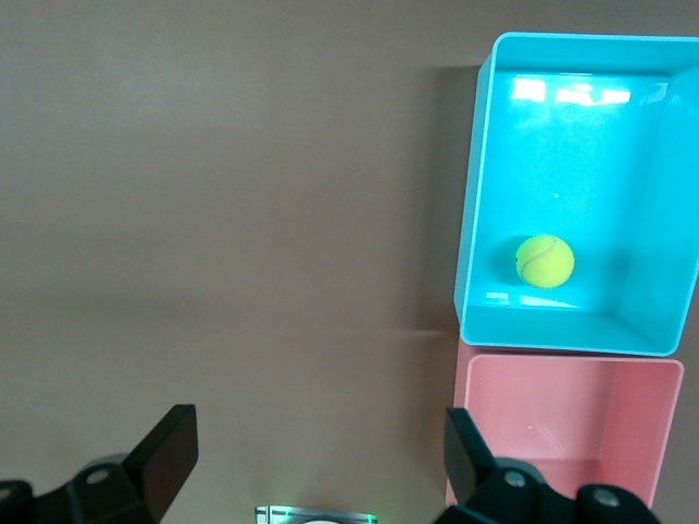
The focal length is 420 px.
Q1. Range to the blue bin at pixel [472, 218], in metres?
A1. 0.455m

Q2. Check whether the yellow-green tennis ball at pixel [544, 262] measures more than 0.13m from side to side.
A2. No

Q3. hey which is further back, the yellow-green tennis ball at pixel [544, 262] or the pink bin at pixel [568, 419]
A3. The pink bin

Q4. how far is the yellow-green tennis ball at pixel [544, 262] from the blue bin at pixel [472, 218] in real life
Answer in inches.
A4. 4.4in

